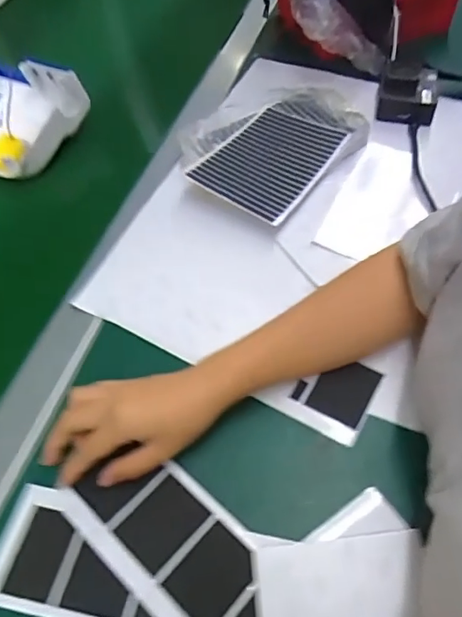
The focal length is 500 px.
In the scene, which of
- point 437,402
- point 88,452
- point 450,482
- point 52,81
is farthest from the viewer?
point 52,81

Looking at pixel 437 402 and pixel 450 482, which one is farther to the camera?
pixel 437 402

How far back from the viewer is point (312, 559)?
0.342m

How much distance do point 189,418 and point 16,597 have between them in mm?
166

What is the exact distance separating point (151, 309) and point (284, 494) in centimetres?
20.8

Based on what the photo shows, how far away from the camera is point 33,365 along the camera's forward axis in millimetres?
444

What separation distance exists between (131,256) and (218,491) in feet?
0.785

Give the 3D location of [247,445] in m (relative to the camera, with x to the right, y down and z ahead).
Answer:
(0.014, 0.112, 0.401)

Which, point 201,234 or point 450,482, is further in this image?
point 201,234

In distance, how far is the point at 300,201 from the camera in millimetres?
543

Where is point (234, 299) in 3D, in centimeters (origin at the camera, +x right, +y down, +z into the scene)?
(0.4, -0.8, 48.8)

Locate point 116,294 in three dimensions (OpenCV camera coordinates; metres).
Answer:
(-0.107, -0.013, 0.480)

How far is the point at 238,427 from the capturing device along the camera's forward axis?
40.9 centimetres

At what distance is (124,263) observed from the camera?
491mm

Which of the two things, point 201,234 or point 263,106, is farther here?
point 263,106

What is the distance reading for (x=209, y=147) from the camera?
58.0 cm

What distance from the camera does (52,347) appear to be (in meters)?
0.461

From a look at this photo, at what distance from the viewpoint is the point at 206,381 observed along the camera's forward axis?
388mm

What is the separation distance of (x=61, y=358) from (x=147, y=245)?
13.6cm

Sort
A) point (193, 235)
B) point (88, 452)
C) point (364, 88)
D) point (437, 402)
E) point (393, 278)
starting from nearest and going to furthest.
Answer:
point (437, 402) < point (88, 452) < point (393, 278) < point (193, 235) < point (364, 88)

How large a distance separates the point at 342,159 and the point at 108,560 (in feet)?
1.550

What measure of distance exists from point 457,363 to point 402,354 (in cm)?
13.0

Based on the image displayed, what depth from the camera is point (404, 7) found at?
69.4 centimetres
